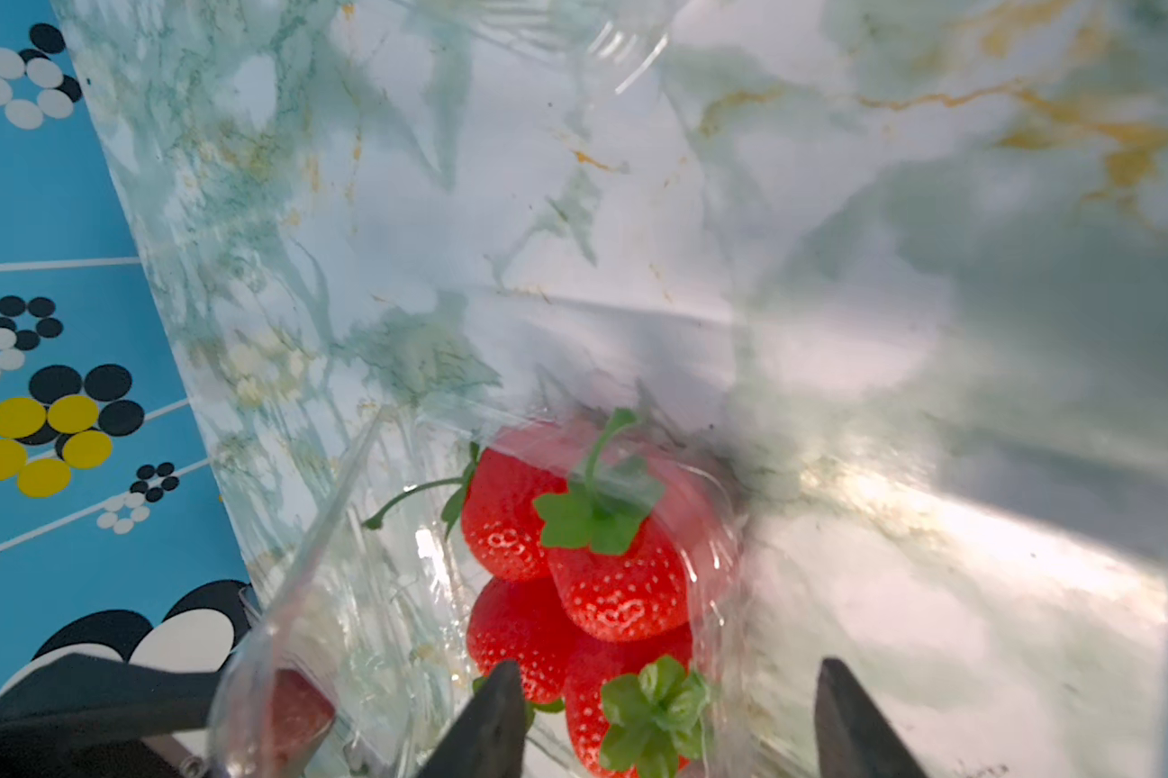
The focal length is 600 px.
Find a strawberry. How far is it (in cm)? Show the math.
Pixel: (633, 690)
Edges: (567, 722), (706, 704)
Apparent size = √((706 - 567)² + (722 - 704)²) = 140 px
Actual size ≈ 3.3 cm
Distance from the camera = focal length × actual size / apparent size = 600 × 3.3 / 140 = 14.1 cm
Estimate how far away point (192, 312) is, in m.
0.37
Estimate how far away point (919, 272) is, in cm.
10.0
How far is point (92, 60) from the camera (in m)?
0.35
